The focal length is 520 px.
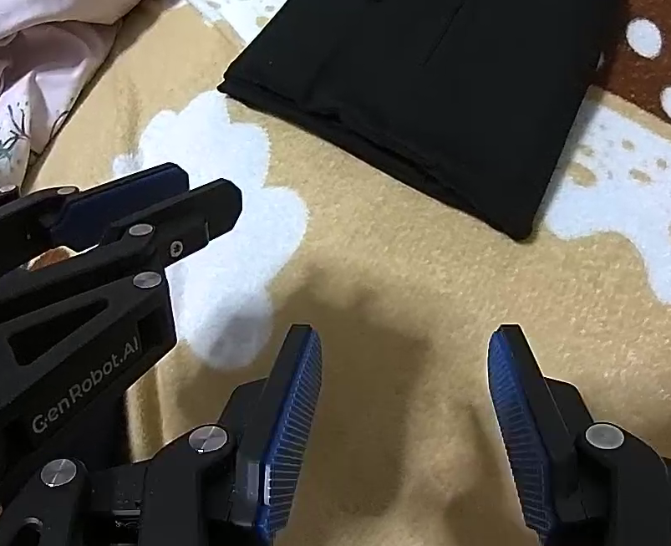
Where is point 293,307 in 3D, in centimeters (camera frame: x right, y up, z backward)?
(-2.2, -1.8, -26.7)

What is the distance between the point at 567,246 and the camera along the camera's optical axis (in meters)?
0.23

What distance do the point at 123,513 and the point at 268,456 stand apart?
0.03 meters

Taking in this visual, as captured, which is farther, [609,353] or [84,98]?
[84,98]

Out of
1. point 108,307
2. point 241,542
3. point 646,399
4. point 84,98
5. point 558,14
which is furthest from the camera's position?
point 84,98

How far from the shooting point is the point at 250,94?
12.73 inches

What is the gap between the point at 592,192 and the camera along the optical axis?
0.24 metres

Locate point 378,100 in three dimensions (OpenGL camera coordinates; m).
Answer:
(0.022, 0.093, -0.267)

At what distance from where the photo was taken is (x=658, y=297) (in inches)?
8.35

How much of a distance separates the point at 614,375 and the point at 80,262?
21.5cm

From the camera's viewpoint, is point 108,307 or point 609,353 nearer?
point 108,307

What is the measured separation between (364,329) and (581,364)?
10.5cm

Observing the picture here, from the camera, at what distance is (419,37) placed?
0.27 m

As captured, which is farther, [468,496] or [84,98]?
[84,98]

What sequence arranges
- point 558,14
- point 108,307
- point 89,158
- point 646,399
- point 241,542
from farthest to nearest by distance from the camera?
point 89,158 → point 558,14 → point 646,399 → point 108,307 → point 241,542

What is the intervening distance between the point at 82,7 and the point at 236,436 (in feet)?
1.37

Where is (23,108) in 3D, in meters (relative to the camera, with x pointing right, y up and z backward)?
(-0.273, 0.130, -0.368)

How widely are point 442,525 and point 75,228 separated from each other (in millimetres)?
187

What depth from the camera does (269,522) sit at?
74 mm

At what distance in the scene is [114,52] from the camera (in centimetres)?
41.6

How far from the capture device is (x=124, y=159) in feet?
1.12

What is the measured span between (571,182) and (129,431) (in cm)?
26.8

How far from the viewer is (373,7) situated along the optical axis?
28.9 centimetres
